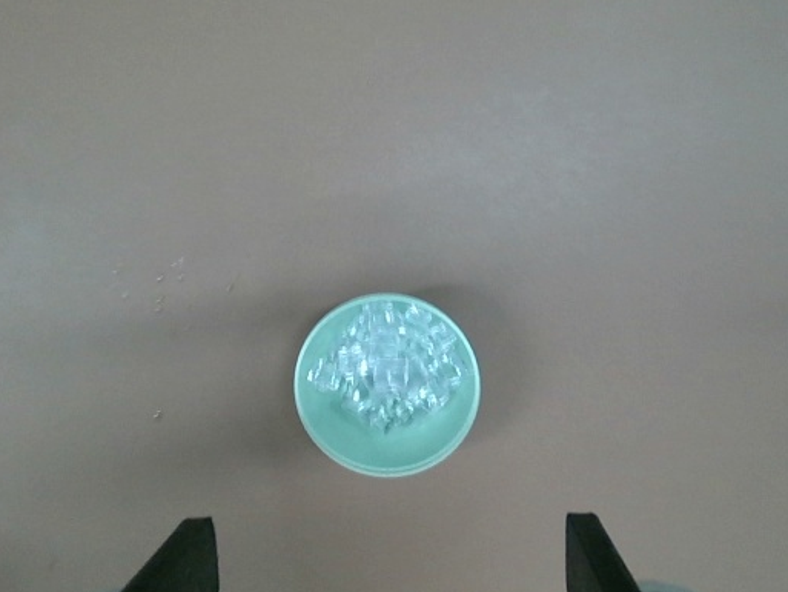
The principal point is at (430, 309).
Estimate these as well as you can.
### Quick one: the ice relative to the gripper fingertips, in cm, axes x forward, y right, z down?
(29.0, -1.9, -1.7)

